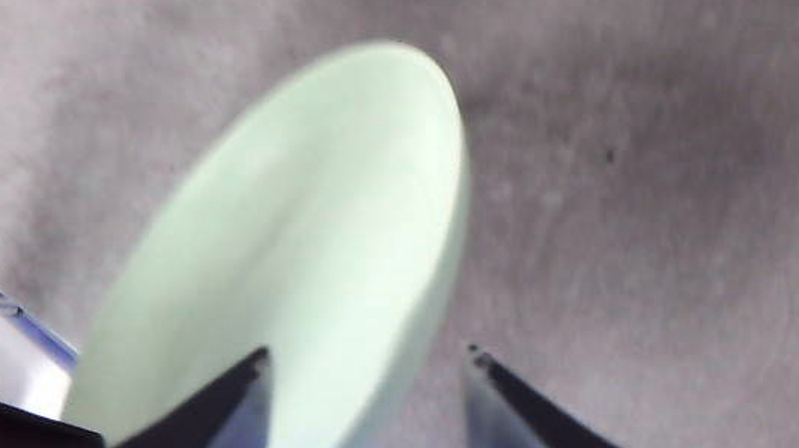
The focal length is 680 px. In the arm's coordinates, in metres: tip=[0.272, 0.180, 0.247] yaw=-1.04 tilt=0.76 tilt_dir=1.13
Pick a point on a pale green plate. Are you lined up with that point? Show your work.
Pale green plate: pixel (298, 278)
Where the gripper would land if it went straight down: (609, 397)
Offset right in the picture ≈ -0.112 m
Offset up in the picture ≈ 0.050 m
Picture right, in the arm's axes = (cos(yaw), sin(yaw)) = (cos(-1.04), sin(-1.04)) = (0.506, -0.862)
Picture up, in the arm's axes = (-sin(yaw), cos(yaw)) = (0.862, 0.506)
Move = offset right * picture right + offset up * picture up = -0.112 * (0.506, -0.862) + 0.050 * (0.862, 0.506) = (-0.014, 0.122) m
New position = tip + move = (0.272, 0.180) + (-0.014, 0.122) = (0.258, 0.302) m
Length of the move = sqrt((-0.014)^2 + 0.122^2) = 0.123 m
Lined up (within 0.02 m)? 0.123 >= 0.02, so no
